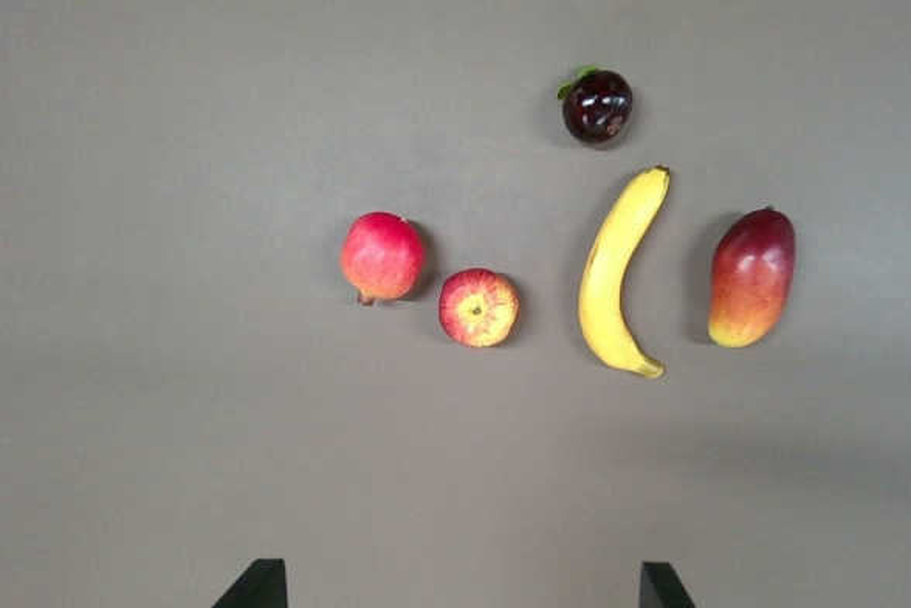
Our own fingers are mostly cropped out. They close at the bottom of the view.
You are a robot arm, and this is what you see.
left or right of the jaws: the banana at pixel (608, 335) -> right
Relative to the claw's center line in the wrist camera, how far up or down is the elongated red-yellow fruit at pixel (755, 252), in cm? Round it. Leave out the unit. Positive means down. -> -13
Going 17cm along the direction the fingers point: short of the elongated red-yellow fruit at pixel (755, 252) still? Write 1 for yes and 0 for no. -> 1
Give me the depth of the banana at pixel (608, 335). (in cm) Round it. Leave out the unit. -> 55
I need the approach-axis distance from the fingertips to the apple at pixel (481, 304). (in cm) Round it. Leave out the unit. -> 38
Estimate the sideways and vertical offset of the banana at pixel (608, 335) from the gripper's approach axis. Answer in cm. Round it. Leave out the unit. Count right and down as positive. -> (11, -6)
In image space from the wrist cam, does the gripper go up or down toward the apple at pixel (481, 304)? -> up
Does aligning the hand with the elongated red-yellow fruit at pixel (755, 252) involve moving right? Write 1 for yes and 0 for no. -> 1
